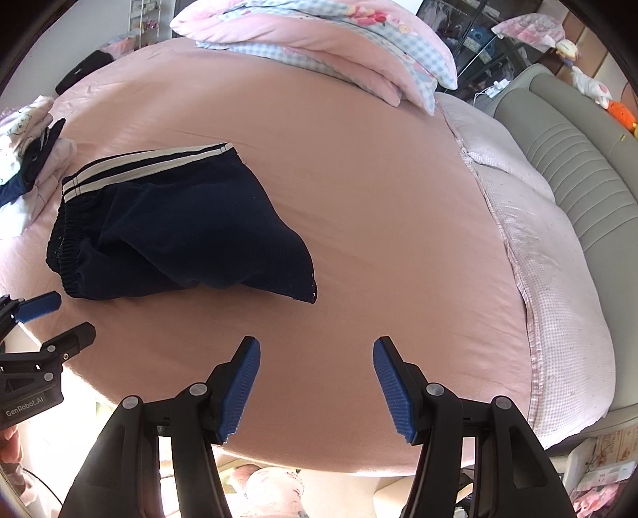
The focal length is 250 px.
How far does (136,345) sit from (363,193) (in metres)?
0.316

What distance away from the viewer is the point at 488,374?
22.9cm

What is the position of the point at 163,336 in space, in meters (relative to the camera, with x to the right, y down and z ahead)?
(-0.130, 0.050, 0.171)

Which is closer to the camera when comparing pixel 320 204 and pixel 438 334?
pixel 438 334

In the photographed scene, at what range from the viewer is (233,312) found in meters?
0.199

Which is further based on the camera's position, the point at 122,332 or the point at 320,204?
the point at 320,204

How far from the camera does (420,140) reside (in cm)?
47.7

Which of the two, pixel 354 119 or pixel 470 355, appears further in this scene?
pixel 354 119

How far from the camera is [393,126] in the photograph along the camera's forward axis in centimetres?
47.1

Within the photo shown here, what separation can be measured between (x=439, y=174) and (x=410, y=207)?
0.552 feet

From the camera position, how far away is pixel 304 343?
0.665 ft

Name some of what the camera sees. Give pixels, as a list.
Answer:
- grey padded headboard [578, 167]

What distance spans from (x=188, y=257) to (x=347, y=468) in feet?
0.689

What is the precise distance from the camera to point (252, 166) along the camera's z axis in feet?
0.947

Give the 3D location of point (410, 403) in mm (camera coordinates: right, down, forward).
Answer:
(30, 41, 68)

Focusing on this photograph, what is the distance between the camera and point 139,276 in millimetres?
161

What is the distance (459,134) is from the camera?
0.596m

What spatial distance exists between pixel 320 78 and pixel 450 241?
1.978 ft
